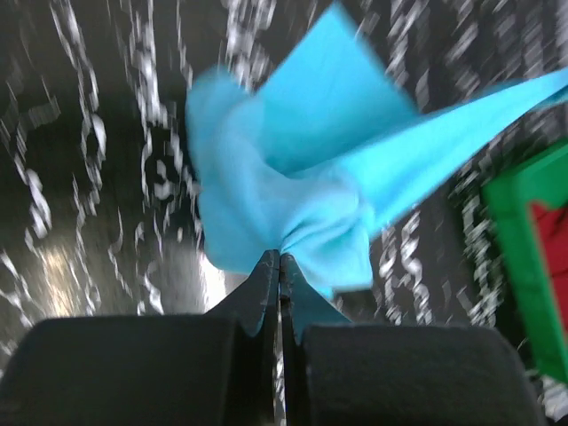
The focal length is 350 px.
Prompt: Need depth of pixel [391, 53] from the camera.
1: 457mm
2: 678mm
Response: 1

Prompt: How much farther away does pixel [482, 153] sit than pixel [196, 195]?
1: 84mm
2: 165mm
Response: 2

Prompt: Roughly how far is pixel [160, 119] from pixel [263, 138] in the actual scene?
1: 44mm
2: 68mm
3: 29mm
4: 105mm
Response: 4

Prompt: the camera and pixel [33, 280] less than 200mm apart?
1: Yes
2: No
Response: 2

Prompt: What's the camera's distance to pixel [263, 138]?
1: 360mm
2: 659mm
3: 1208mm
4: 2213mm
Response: 1

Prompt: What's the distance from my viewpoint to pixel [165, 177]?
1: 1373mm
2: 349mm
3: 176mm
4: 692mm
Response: 2

